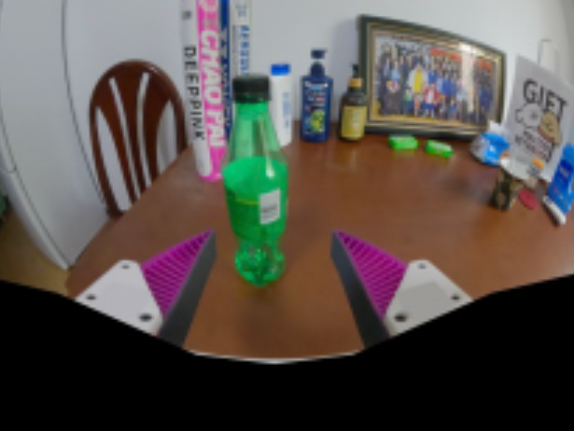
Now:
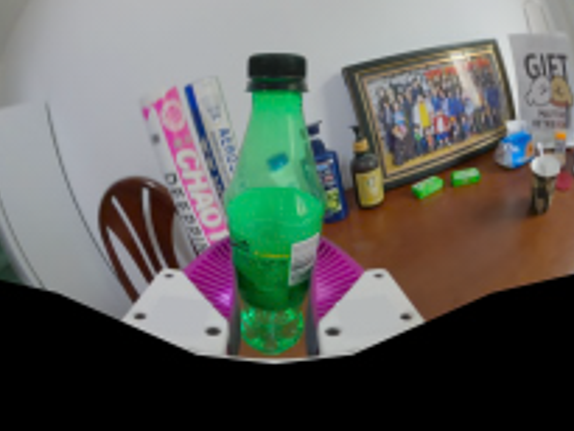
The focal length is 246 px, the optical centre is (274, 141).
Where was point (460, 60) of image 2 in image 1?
[467, 53]
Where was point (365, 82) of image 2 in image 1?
[374, 34]
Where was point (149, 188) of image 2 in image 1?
[151, 74]
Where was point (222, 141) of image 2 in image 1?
[240, 35]
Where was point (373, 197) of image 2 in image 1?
[353, 131]
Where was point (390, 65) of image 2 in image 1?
[401, 29]
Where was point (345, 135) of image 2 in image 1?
[344, 69]
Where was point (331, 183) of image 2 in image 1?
[321, 104]
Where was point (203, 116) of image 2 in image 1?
[230, 10]
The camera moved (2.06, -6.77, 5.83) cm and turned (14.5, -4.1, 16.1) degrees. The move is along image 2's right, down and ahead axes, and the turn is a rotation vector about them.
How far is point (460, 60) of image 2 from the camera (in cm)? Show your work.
In image 1: (467, 53)
Lens distortion: too large to triangulate
Estimated depth: about 56.3 cm
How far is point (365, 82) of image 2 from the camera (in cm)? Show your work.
In image 1: (374, 34)
Lens distortion: too large to triangulate
Estimated depth: about 61.1 cm
